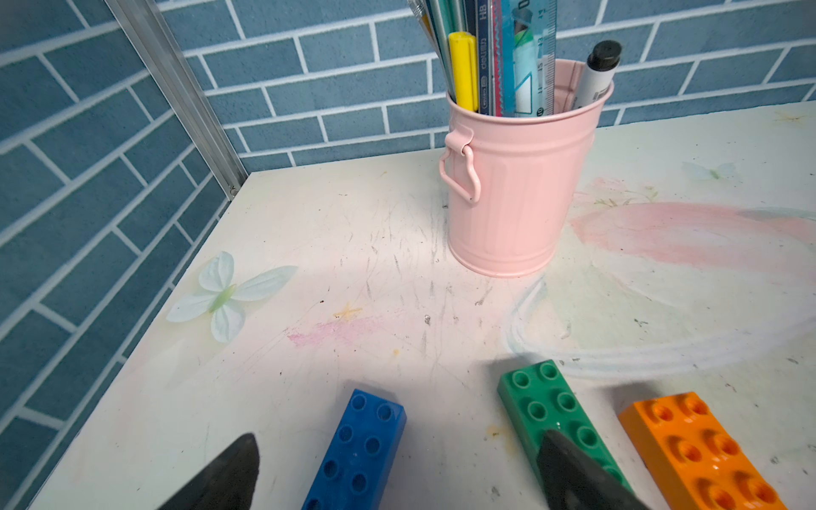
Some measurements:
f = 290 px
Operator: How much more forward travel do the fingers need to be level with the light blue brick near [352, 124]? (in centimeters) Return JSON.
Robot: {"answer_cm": 39.6}
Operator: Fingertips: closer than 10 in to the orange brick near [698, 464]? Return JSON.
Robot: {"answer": true}
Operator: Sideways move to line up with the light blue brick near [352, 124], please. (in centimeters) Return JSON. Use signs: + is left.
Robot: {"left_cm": 6.6}
